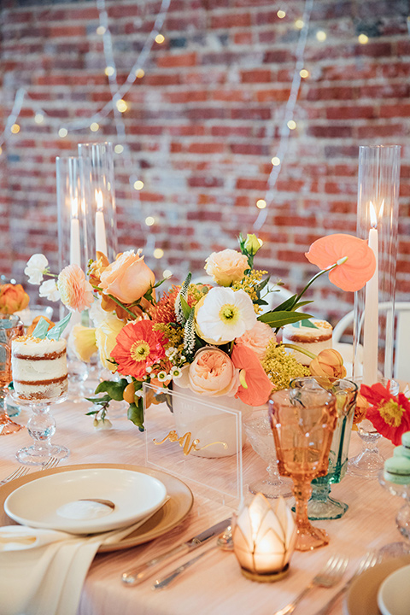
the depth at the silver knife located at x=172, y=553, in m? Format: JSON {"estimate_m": 1.231}
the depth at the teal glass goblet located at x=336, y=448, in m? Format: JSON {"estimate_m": 1.337}
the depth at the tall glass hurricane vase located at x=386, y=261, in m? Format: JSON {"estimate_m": 1.493}
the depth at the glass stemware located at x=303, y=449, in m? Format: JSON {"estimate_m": 1.232}
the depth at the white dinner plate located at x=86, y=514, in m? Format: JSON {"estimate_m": 1.292}
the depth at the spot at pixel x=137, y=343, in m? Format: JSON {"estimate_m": 1.471}
